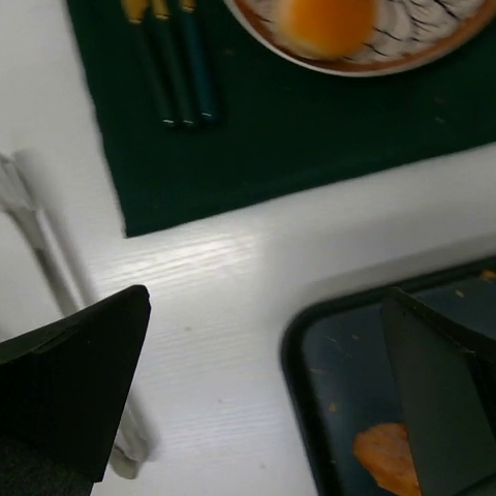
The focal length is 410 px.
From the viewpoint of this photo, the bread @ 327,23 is twenty-three centimetres away.
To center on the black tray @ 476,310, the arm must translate right.
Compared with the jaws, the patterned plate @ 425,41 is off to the right.
